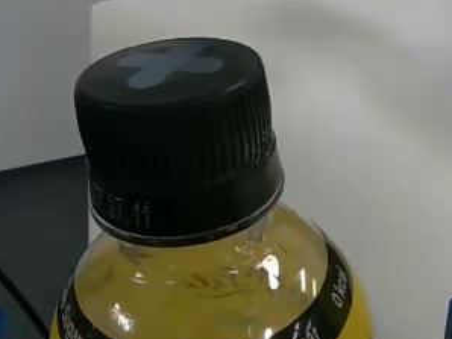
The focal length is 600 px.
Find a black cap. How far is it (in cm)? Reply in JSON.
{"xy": [169, 141], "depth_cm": 8.1}
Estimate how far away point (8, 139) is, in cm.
187.1
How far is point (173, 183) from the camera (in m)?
0.084
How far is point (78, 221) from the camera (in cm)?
170.2
